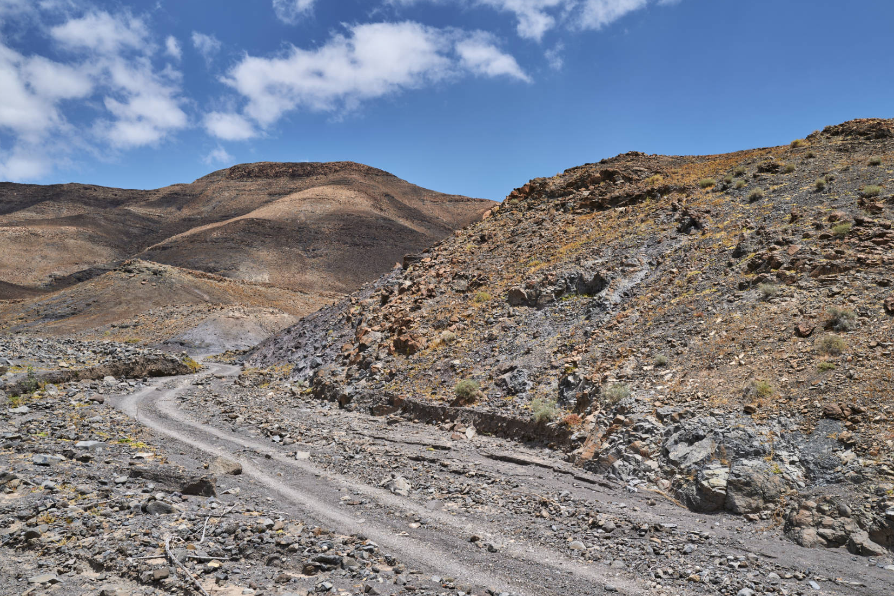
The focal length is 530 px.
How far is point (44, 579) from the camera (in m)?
5.688
